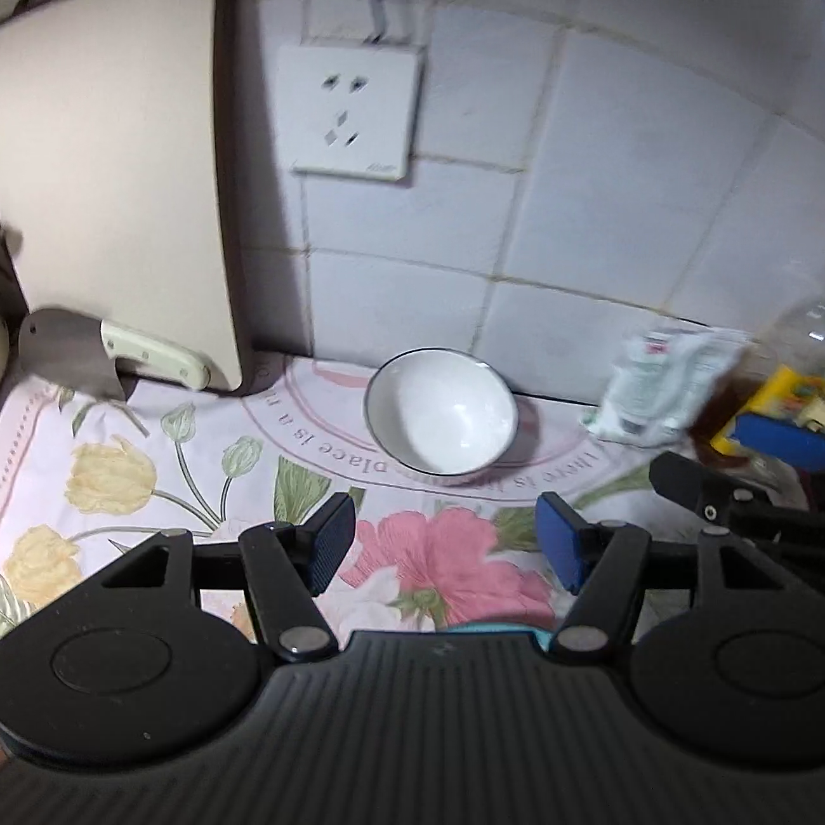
- Between the white packet and the cutting board, what's closest to the camera?
- The cutting board.
- What does the white bowl measure across?
- ~12.3 cm.
- depth from camera for the white bowl
- ~42.4 cm.
